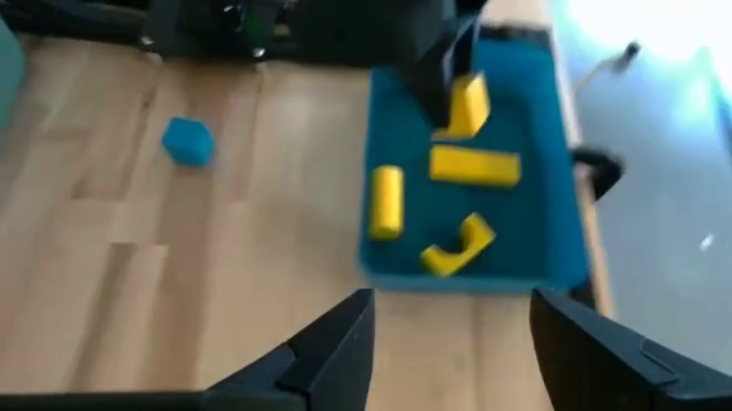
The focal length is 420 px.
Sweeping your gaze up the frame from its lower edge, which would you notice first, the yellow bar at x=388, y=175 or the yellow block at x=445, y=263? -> the yellow block
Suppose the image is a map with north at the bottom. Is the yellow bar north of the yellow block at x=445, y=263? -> no
